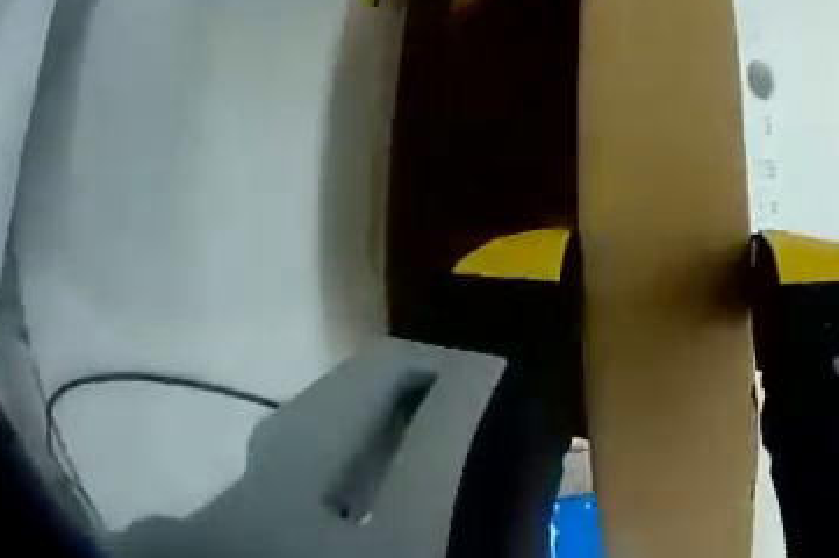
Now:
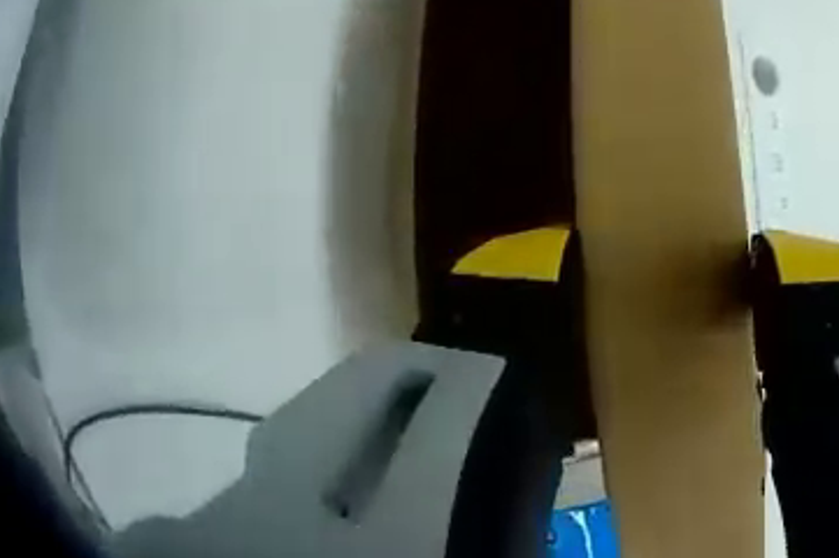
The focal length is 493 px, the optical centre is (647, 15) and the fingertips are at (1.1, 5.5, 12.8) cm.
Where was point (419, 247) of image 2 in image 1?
[390, 245]
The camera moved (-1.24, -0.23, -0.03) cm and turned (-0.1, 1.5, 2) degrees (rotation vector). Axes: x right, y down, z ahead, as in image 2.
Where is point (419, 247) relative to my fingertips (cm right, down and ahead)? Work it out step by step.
Same point in image 1: (390, 245)
Lens distortion: too large to triangulate
Estimated depth ≈ 15.9 cm
Right of the camera ≈ -8.8 cm
Down from the camera ≈ 8.9 cm
From the fingertips = (right, down, depth) - fingertips = (-8.8, 8.9, 15.9) - (1.1, 5.5, 12.8) = (-9.9, 3.4, 3.1) cm
If I closed now, would that point be between the fingertips? no
